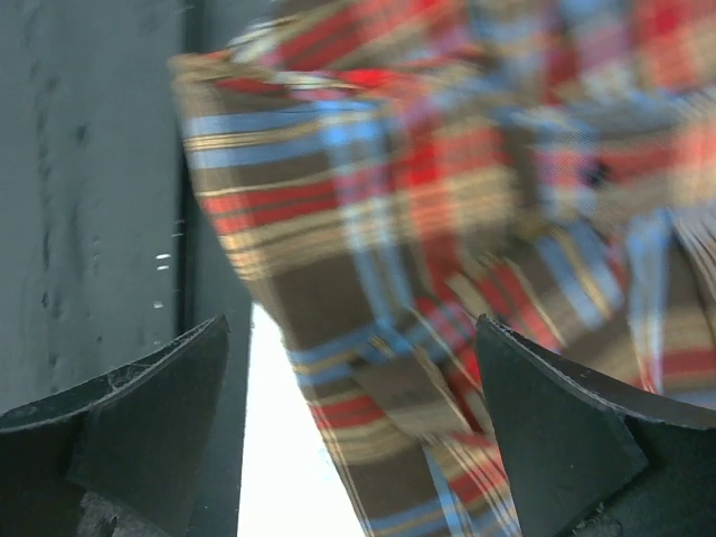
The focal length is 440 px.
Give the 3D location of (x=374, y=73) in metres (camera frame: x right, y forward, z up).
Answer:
(0.008, 0.195, 0.088)

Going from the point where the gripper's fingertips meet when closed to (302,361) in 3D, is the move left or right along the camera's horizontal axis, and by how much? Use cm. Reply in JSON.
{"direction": "left", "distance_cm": 2.5}

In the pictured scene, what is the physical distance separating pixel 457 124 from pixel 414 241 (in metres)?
0.055

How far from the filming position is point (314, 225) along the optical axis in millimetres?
202

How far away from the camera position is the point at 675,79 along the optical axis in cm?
19.9

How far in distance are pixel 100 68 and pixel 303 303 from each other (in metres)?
0.138

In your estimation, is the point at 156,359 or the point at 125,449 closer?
the point at 125,449

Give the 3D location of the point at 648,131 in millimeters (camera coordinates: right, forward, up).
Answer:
(136, 201, 64)

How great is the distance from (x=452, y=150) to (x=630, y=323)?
0.441 ft

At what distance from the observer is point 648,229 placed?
0.217 metres

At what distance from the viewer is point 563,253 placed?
20.0cm

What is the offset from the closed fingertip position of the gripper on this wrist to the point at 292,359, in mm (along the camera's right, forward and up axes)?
(-30, 69, -24)

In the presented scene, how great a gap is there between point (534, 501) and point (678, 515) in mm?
47

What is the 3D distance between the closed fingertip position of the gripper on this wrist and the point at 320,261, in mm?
65

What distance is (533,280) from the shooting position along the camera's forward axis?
0.676ft

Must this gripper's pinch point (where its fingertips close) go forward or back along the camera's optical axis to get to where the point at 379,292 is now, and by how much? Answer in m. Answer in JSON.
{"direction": "forward", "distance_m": 0.068}

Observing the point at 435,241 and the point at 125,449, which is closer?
the point at 125,449

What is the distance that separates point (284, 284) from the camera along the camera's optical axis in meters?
0.207

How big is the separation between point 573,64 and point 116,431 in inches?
8.80

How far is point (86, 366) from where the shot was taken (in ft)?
0.734

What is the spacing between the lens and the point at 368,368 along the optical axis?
215mm

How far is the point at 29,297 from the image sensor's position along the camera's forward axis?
0.211 m

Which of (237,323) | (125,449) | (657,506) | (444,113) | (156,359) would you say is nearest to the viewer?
(657,506)

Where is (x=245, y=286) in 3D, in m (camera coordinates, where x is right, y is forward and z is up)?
(-0.057, 0.225, -0.009)

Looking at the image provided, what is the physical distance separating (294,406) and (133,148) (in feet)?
0.508

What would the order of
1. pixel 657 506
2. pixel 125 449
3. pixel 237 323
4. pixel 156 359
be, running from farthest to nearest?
pixel 237 323, pixel 156 359, pixel 125 449, pixel 657 506

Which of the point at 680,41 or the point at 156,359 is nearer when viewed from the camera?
the point at 156,359
